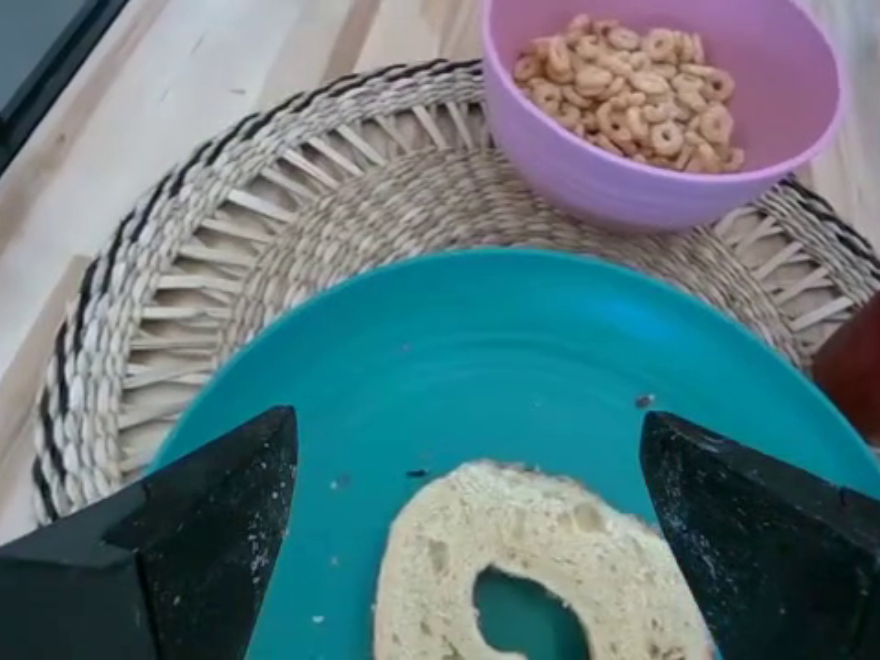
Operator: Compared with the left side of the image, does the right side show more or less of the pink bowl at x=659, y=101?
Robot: more
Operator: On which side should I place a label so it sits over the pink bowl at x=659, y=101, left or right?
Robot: right
